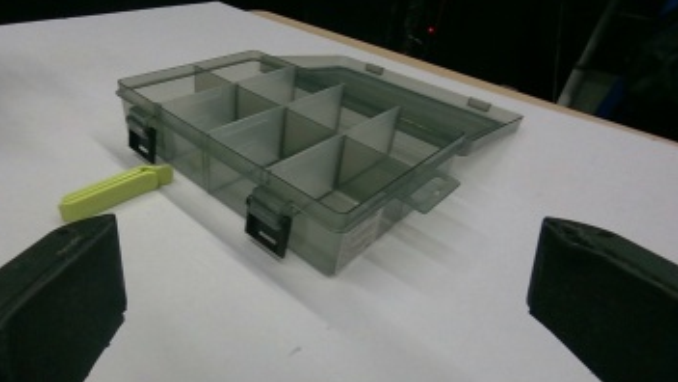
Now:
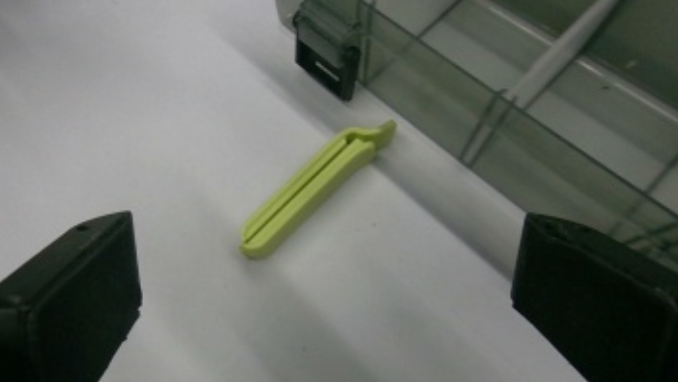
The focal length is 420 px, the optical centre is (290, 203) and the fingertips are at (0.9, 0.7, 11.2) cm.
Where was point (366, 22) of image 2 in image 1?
[159, 115]
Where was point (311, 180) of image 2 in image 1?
[111, 184]
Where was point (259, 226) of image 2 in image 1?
[73, 197]
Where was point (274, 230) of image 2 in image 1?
[82, 197]
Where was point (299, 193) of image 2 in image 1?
[102, 188]
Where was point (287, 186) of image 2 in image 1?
[96, 184]
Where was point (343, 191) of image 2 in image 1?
[135, 199]
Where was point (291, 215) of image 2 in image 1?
[95, 193]
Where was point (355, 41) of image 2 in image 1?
[153, 125]
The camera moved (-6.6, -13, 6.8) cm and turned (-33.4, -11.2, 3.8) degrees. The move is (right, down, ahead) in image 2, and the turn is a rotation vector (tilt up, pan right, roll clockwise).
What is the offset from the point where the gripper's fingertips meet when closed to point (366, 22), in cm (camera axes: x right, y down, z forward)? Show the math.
Match in image 1: (159, 115)
Lens distortion: small
Without the rotation = (159, 115) rotated by (33.4, 11.2, -3.8) degrees = (199, -194)
Shift in y = -194 - 22 = -216 px
Pixels from centre = -194 - 203 = -397 px
Depth = (focal length * move down - pixels from centre * move ahead) / shift = (420 * (-13) - (-397) * 6.8) / (-216) = (-5460 - (-2699.6)) / (-216) = -2760.4 / (-216) = 12.8 cm
Right of the camera = (x - centre x) * depth / focal length = (366 - 290) * 12.8 / 420 = 2.3 cm
Down from the camera = (y - centre y) * depth / focal length = (22 - 203) * 12.8 / 420 = -5.5 cm
From the fingertips = (right, down, depth) - fingertips = (2.3, -5.5, 12.8) - (0.9, 0.7, 11.2) = (1.4, -6.2, 1.6) cm
Would closing now pinch that exact spot? no
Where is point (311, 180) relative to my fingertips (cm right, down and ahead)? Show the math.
Match in image 1: (111, 184)
Lens distortion: small
Without the rotation = (111, 184) rotated by (33.4, 11.2, -3.8) degrees = (167, -78)
Shift in y = -78 - 180 = -258 px
Pixels from centre = -78 - 203 = -281 px
Depth = (focal length * move down - pixels from centre * move ahead) / shift = (420 * (-13) - (-281) * 6.8) / (-258) = (-5460 - (-1910.8)) / (-258) = -3549.2 / (-258) = 13.8 cm
Right of the camera = (x - centre x) * depth / focal length = (311 - 290) * 13.8 / 420 = 0.7 cm
Down from the camera = (y - centre y) * depth / focal length = (180 - 203) * 13.8 / 420 = -0.8 cm
From the fingertips = (right, down, depth) - fingertips = (0.7, -0.8, 13.8) - (0.9, 0.7, 11.2) = (-0.2, -1.5, 2.6) cm
Would closing now pinch that exact spot? no
